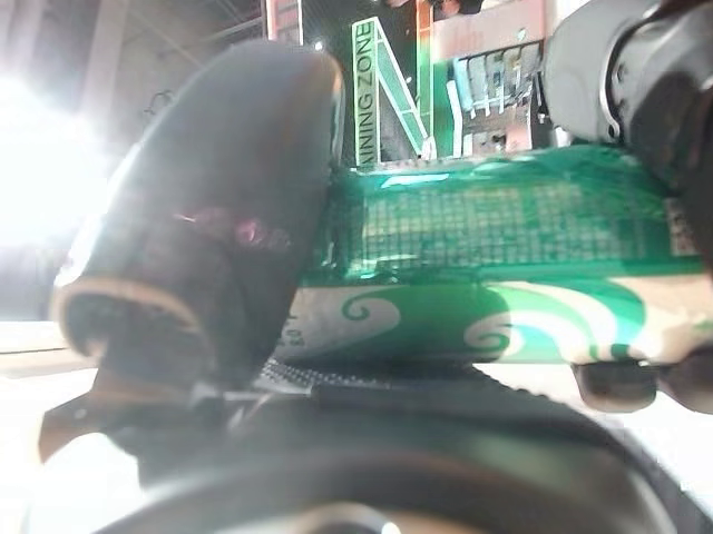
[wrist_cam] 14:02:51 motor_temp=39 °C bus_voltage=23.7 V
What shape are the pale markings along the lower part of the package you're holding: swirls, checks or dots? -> Swirls
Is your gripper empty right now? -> No, it's holding something.
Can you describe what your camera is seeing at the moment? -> Dark, rounded gripper fingers are holding a shiny packaged item up close, with small printed text on it. Behind it is a cluttered indoor space with a sign and some equipment, and a very bright light washes out the left side.
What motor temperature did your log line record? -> 39 °C
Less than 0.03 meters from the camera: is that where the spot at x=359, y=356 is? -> no
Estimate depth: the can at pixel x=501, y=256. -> 0.075 meters
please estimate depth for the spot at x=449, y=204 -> 0.080 meters
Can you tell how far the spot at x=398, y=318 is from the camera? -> 0.077 meters
